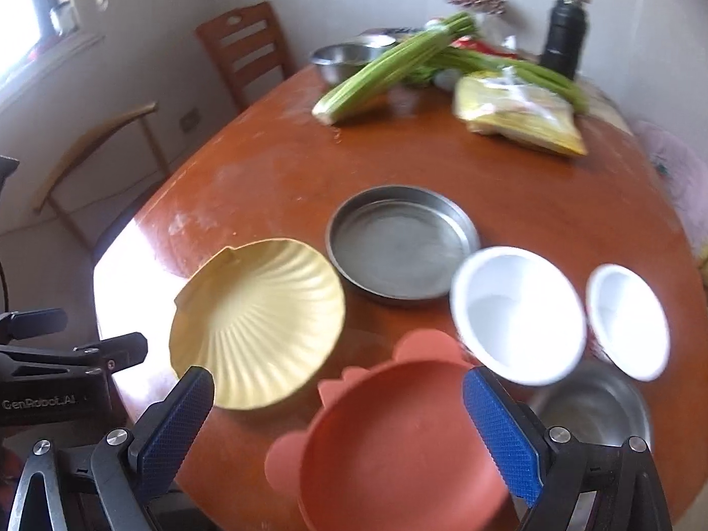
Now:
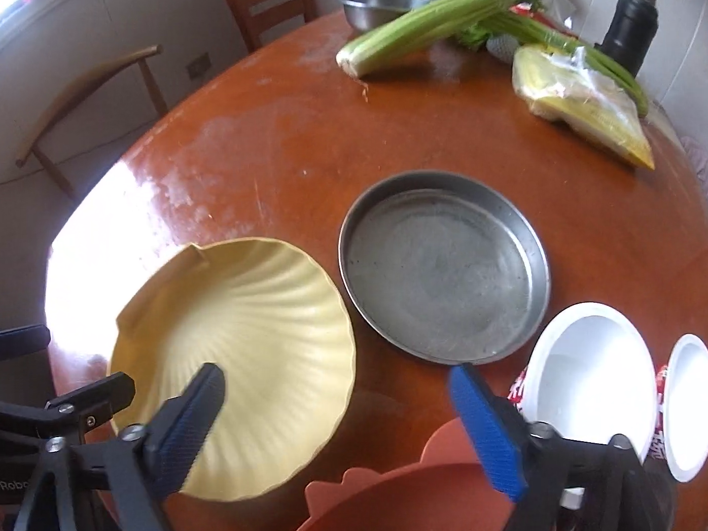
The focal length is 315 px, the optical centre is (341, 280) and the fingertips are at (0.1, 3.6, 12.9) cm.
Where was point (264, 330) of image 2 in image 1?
[282, 298]
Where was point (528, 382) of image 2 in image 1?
[456, 304]
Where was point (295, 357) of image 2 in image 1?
[305, 312]
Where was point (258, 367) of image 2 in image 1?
[279, 322]
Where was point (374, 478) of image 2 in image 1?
[364, 373]
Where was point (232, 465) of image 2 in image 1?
[264, 385]
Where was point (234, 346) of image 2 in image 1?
[261, 311]
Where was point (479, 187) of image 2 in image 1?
[423, 193]
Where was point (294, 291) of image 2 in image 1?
[301, 270]
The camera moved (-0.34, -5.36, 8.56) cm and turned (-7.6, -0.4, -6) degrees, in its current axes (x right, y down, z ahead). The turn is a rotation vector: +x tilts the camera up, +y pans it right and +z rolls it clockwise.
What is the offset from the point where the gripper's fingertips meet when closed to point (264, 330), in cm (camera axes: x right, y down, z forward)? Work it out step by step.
In image 1: (282, 298)
Lens distortion: small
With the camera's turn undone = (282, 298) rotated by (7.6, 0.4, 6) degrees = (285, 250)
Disparity in y = 250 - 330 = -80 px
Pixels from centre = 250 - 280 = -30 px
Depth = (focal length * move down - pixels from centre * move ahead) / disparity = (315 * (-5.36) - (-30) * 8.56) / (-80) = (-1688.4 - (-256.8)) / (-80) = -1431.6 / (-80) = 17.9 cm
Right of the camera ≈ -4.5 cm
Down from the camera ≈ 3.0 cm
Offset = (right, down, depth) - fingertips = (-4.5, 3.0, 17.9) - (0.1, 3.6, 12.9) = (-4.6, -0.6, 5.0) cm
Between the fingers? no
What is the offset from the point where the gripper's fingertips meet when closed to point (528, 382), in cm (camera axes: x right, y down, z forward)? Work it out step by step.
In image 1: (456, 304)
Lens distortion: too large to triangulate
Depth ≈ 11.4 cm
Right of the camera ≈ 8.2 cm
Down from the camera ≈ 4.5 cm
Offset = (right, down, depth) - fingertips = (8.2, 4.5, 11.4) - (0.1, 3.6, 12.9) = (8.1, 0.9, -1.5) cm
Between the fingers? no
